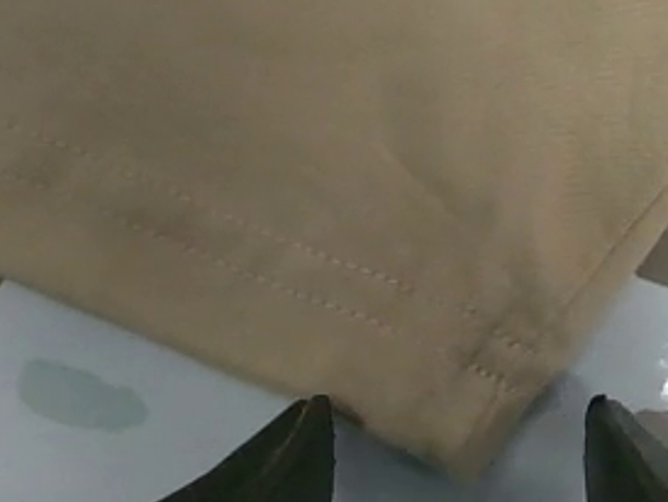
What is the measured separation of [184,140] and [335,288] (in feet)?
0.104

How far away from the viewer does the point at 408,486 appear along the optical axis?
0.155 m

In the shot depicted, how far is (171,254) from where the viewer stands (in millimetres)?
153

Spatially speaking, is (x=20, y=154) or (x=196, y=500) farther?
(x=20, y=154)

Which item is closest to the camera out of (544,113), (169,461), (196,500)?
(196,500)

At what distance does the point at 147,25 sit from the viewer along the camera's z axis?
14.7 centimetres

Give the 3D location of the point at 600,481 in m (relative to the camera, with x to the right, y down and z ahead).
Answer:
(0.038, 0.033, 0.132)

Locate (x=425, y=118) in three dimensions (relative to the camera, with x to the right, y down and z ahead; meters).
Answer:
(0.014, -0.020, 0.143)

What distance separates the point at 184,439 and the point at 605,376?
0.069 meters

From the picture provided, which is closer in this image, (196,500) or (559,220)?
(196,500)

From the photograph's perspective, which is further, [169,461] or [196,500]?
[169,461]

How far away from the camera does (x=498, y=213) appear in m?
0.144

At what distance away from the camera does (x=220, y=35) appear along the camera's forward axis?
0.477 feet

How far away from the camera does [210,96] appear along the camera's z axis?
0.147 m

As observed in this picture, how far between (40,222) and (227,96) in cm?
3.6

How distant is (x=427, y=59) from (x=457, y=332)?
4.2 cm

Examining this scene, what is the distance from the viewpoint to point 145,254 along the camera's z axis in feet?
0.505

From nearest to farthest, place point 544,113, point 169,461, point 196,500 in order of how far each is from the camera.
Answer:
point 196,500, point 544,113, point 169,461

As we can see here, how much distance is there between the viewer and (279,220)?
0.150 metres

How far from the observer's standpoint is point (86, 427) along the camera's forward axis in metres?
0.162

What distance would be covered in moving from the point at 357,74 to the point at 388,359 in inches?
1.73

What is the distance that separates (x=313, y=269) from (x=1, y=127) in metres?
0.051

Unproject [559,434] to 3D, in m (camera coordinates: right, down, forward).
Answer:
(0.036, 0.029, 0.149)
